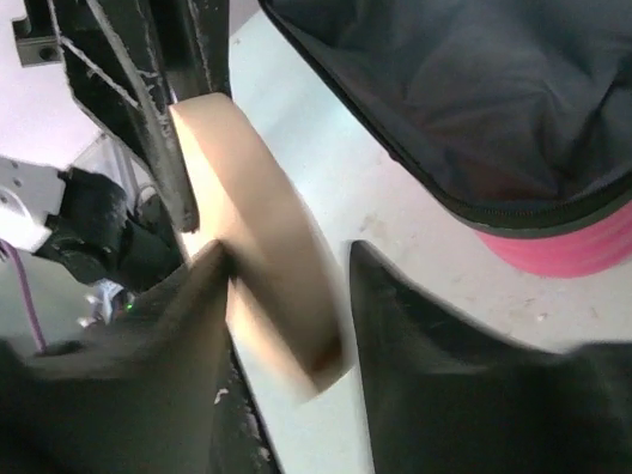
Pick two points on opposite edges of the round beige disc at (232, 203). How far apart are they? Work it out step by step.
Real size ≈ 7.8 cm
Endpoints: (177, 103), (331, 383)
Size in pixels = √((331 − 177)² + (383 − 103)²) = 320 px
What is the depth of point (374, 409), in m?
0.094
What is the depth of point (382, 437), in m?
0.086
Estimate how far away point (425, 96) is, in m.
0.437
